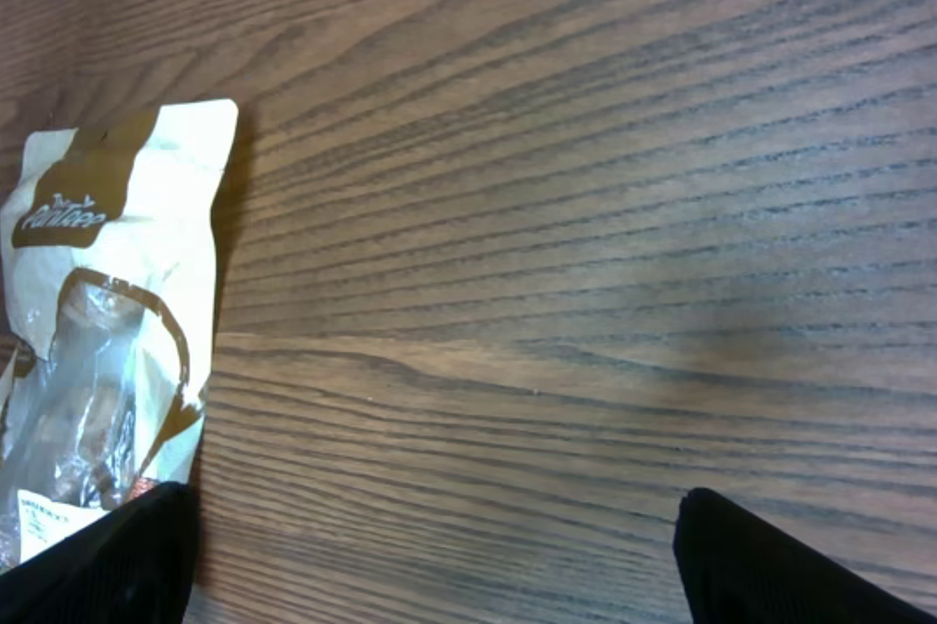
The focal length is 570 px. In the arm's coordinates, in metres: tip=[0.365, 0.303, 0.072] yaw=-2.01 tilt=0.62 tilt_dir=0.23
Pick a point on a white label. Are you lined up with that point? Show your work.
White label: at (53, 520)
Going straight down, the gripper lands at: (549, 436)
Offset right in the picture ≈ -0.182 m
Offset up in the picture ≈ -0.041 m
Picture right, in the arm's axes = (cos(yaw), sin(yaw)) = (cos(-2.01), sin(-2.01)) = (-0.425, -0.905)
Picture up, in the arm's axes = (-sin(yaw), cos(yaw)) = (0.905, -0.425)
Move = offset right × picture right + offset up × picture up = -0.182 × (-0.425, -0.905) + (-0.041) × (0.905, -0.425) = (0.040, 0.182) m
Goal = tip + move = (0.365, 0.303) + (0.040, 0.182) = (0.405, 0.485) m
Length of the move = √(0.040² + 0.182²) = 0.186 m
Lined up (within 0.02 m)? 0.186 ≥ 0.02, so no
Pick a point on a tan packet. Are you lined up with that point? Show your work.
Tan packet: at (94, 405)
Going straight down, the gripper lands at: (549, 436)
Offset right in the picture ≈ -0.174 m
Offset up in the picture ≈ 0.001 m
Picture right, in the arm's axes = (cos(yaw), sin(yaw)) = (cos(-2.01), sin(-2.01)) = (-0.425, -0.905)
Picture up, in the arm's axes = (-sin(yaw), cos(yaw)) = (0.905, -0.425)
Move = offset right × picture right + offset up × picture up = -0.174 × (-0.425, -0.905) + 0.001 × (0.905, -0.425) = (0.075, 0.157) m
Goal = tip + move = (0.365, 0.303) + (0.075, 0.157) = (0.440, 0.460) m
Length of the move = √(0.075² + 0.157²) = 0.174 m
Lined up (within 0.02 m)? 0.174 ≥ 0.02, so no
